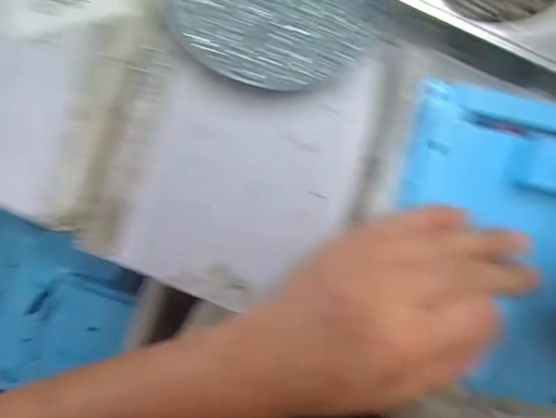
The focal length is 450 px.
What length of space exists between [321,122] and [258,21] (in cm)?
7.4

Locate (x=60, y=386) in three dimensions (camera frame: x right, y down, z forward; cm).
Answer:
(-12.1, 9.8, 26.0)

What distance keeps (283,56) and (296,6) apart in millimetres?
31

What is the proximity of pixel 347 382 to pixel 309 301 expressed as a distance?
0.131 feet

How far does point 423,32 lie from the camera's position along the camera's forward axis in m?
0.264

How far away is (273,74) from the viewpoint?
28.2 centimetres

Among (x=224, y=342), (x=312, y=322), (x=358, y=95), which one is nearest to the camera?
(x=312, y=322)

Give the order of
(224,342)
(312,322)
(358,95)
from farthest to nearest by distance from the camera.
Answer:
(358,95), (224,342), (312,322)

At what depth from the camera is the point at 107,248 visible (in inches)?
12.00

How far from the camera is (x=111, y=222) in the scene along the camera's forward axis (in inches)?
11.98

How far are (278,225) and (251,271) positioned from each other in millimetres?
36

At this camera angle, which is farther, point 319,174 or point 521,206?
point 319,174

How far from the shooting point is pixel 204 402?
237 millimetres

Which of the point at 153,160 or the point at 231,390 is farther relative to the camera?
the point at 153,160

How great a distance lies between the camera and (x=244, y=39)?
279mm

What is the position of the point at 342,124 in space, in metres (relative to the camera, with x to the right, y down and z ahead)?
(0.042, -0.055, 0.287)

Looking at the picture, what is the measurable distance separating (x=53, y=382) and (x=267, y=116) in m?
0.201

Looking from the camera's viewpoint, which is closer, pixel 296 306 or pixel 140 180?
pixel 296 306

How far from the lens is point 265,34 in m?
0.281

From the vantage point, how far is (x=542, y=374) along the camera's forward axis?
9.68 inches

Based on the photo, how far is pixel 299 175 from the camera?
0.973 ft

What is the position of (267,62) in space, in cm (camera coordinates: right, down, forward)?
(-0.6, -9.3, 28.1)
